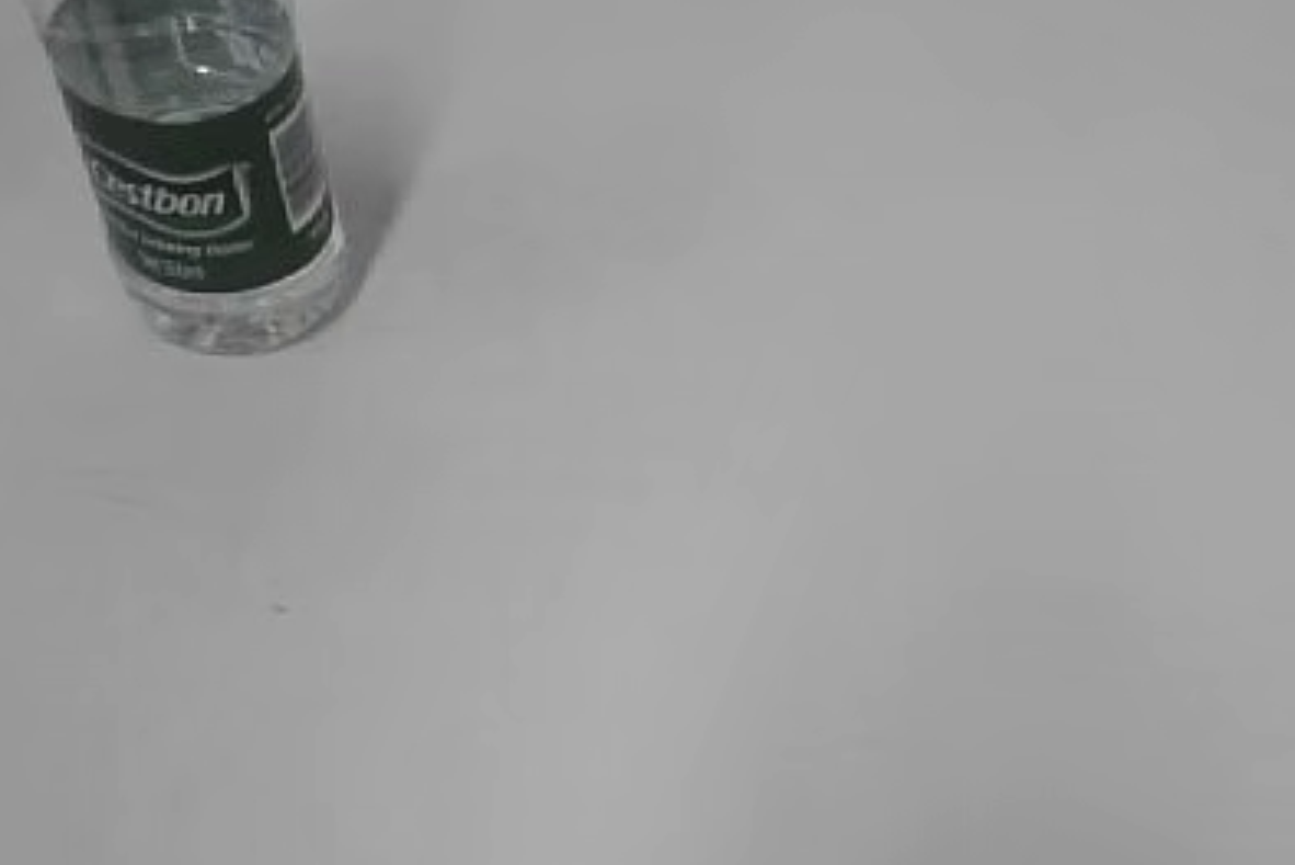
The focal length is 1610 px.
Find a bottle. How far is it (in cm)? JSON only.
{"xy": [172, 44], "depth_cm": 37.1}
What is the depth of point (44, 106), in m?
0.479
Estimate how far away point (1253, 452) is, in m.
0.453
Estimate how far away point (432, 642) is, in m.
0.388
